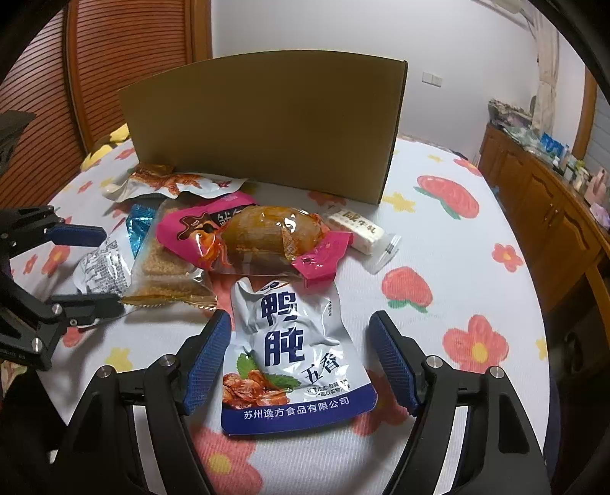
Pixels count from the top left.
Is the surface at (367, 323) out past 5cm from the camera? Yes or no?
Yes

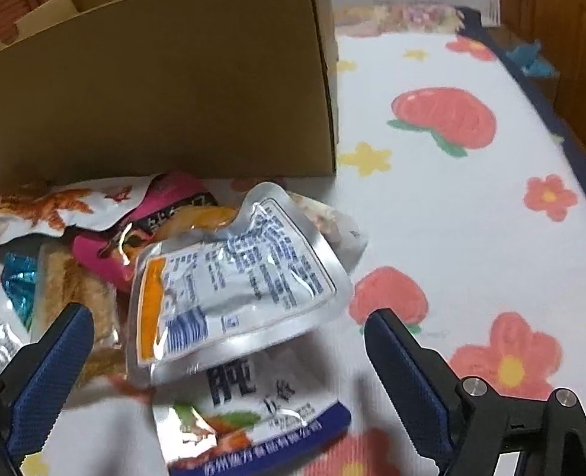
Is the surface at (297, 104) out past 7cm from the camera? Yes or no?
Yes

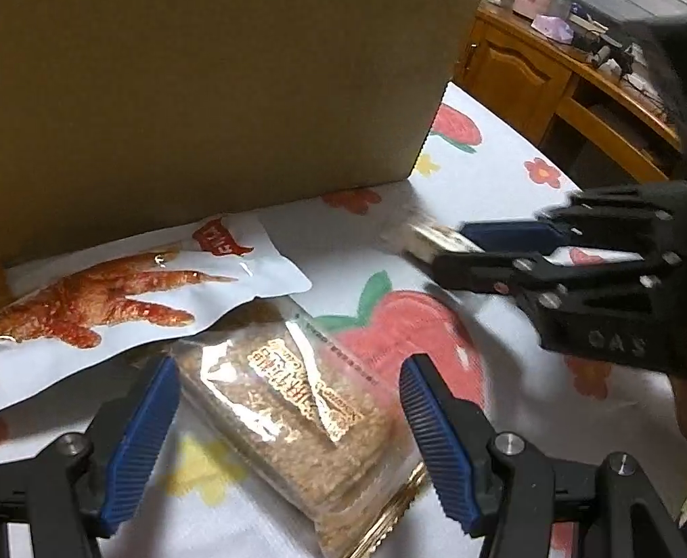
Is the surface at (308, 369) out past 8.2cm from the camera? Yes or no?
Yes

